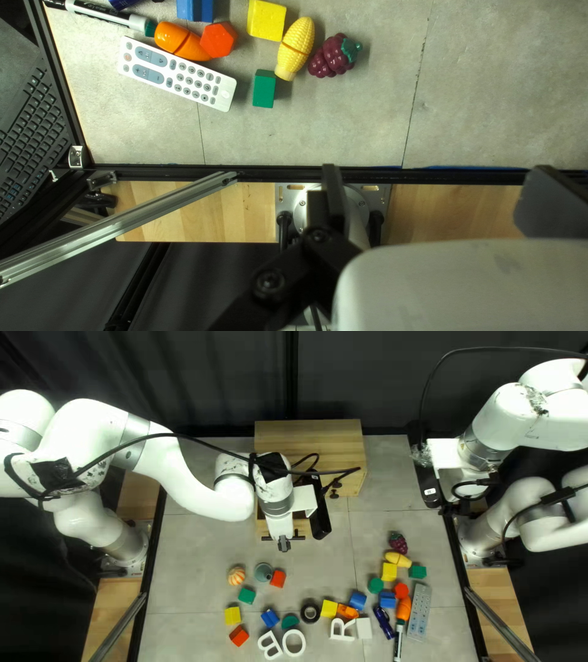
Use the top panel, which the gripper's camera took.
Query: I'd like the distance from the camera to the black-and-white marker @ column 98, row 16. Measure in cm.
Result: 39.5 cm
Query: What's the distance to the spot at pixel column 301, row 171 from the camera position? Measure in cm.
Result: 50.9 cm
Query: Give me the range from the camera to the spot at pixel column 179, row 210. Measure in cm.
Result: 55.3 cm
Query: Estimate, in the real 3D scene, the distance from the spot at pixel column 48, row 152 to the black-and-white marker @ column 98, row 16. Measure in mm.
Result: 298 mm
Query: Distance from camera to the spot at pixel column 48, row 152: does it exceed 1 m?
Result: nope
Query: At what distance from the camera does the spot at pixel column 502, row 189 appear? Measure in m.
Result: 0.536 m
